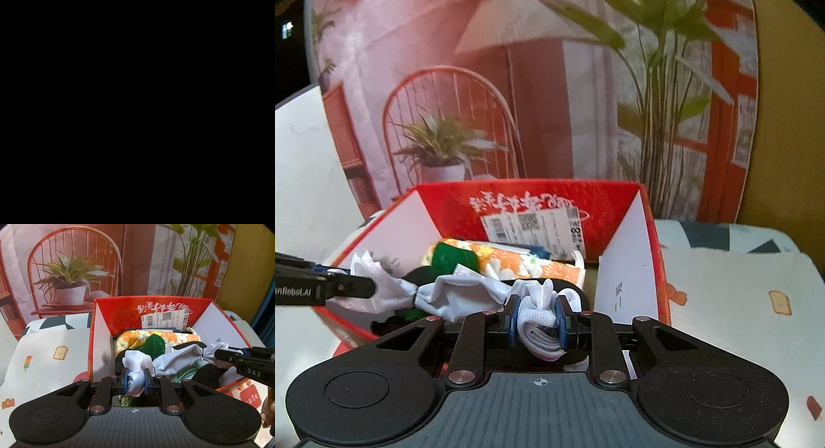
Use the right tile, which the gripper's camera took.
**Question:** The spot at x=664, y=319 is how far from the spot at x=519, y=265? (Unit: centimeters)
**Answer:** That's roughly 17.7 cm.

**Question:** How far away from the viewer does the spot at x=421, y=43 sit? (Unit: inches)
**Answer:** The camera is 16.2 in from the spot at x=421, y=43.

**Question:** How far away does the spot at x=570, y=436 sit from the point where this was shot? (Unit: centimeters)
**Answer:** The depth is 3.9 cm.

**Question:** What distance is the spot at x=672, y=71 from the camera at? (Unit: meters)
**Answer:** 0.338 m, roughly.

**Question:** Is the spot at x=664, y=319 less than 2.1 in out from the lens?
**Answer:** no

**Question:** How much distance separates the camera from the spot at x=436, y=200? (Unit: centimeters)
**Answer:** 34.1 cm, roughly.

